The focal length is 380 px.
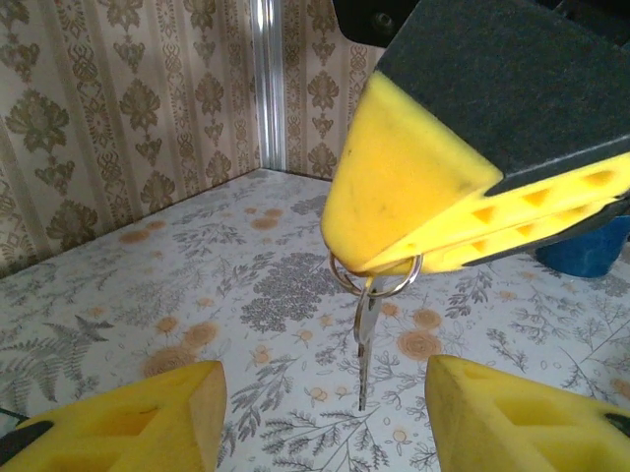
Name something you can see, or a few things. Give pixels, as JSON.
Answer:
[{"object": "key", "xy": [364, 329]}]

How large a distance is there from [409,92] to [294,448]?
0.841 ft

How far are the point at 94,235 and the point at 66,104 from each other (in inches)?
6.96

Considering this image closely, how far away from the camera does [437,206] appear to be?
0.068 m

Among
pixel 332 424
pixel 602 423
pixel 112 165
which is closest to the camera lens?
pixel 602 423

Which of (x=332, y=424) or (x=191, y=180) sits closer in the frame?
(x=332, y=424)

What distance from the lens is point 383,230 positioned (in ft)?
0.255

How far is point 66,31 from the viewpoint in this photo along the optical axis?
0.455 metres

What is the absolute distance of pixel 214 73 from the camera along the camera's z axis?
0.667m

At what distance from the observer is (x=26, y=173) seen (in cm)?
45.0

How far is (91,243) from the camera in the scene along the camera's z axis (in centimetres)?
51.6

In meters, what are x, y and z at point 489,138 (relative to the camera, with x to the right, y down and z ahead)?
(0.029, -0.017, 0.065)

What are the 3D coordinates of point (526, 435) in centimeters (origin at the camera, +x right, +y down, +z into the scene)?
(3.3, 3.2, 6.0)

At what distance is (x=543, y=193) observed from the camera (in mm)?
70

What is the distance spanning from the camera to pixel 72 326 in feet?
1.203

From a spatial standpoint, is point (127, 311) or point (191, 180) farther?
point (191, 180)

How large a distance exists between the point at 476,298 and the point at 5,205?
543mm

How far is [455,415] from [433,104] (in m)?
0.061
